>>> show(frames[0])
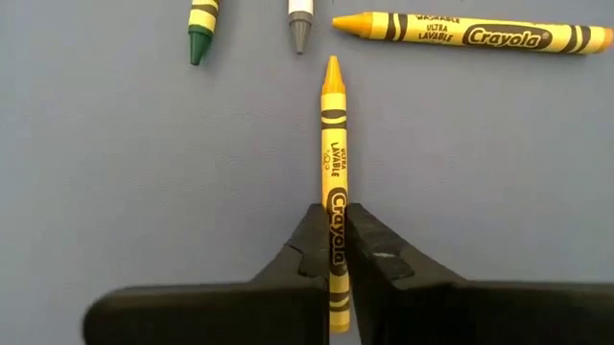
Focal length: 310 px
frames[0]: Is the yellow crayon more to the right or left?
right
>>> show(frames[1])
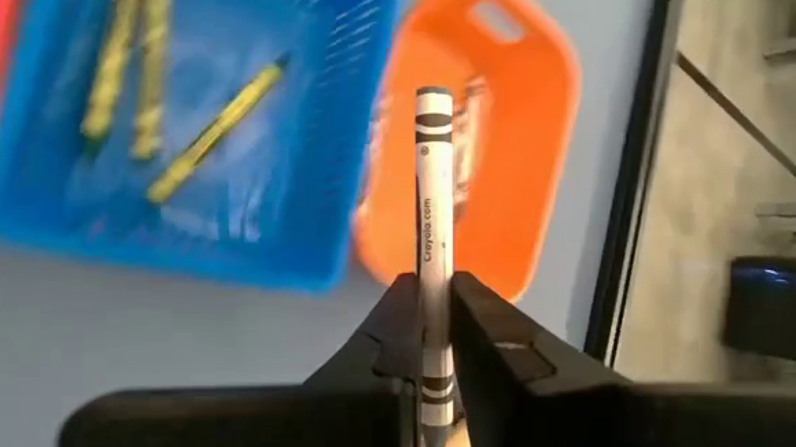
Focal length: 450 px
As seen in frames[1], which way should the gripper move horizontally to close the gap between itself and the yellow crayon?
left
